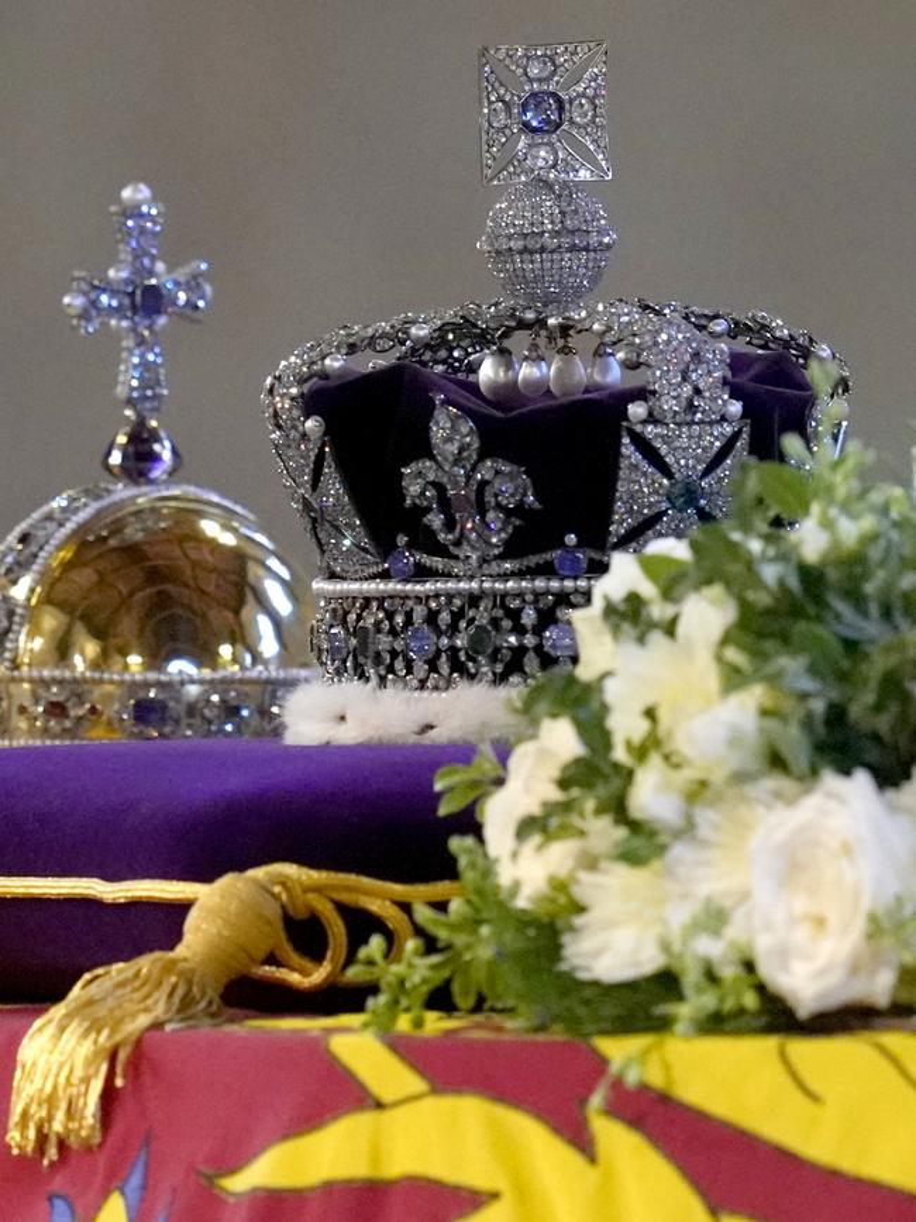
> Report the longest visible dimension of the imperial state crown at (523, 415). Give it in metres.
around 0.306 m
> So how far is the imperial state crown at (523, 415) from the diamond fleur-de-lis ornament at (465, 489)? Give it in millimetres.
around 43 mm
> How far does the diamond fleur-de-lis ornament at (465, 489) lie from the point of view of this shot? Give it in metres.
around 1.609 m
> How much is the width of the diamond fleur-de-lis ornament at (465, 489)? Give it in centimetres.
around 5.3 cm
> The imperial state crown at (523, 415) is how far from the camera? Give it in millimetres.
around 1596 mm
